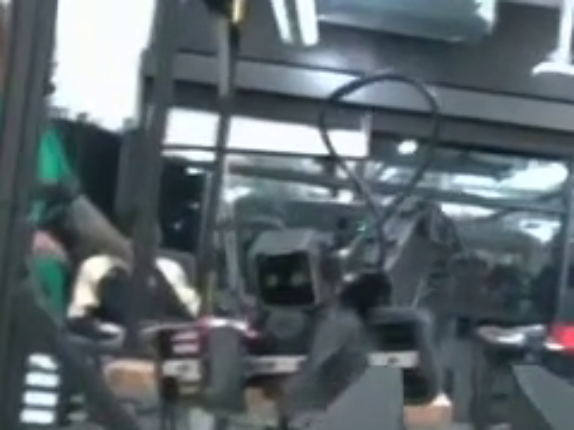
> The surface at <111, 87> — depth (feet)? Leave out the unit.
13.7
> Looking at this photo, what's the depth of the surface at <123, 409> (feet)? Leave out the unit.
2.5
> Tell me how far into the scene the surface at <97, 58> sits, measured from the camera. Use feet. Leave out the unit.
13.8
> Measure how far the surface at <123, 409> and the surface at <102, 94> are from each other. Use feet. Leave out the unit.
11.7
